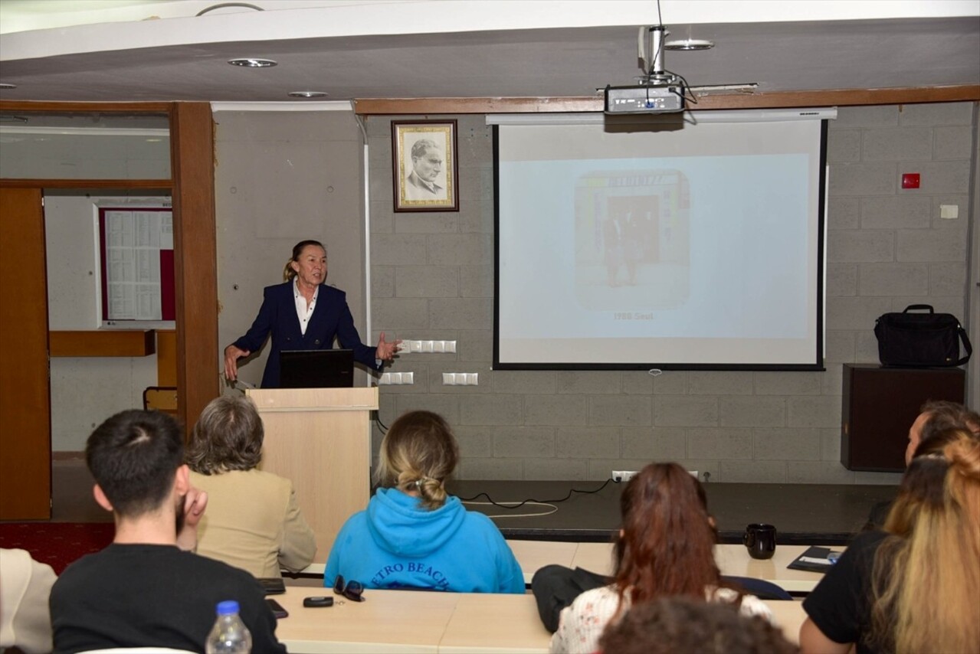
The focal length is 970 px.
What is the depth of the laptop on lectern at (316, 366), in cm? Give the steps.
Edge pixels: (280, 370), (354, 368)
Actual size ≈ 35.8 cm
Size in the image = √((354 − 280)² + (370 − 368)²) = 74 px
Depth = focal length × actual size ÷ size in the image = 970 × 35.8 ÷ 74 = 469.3 cm
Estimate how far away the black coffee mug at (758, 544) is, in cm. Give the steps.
Edge pixels: (760, 523), (760, 560)
Actual size ≈ 11.5 cm
Size in the image = 560 − 523 = 37 px
Depth = focal length × actual size ÷ size in the image = 970 × 11.5 ÷ 37 = 301.5 cm
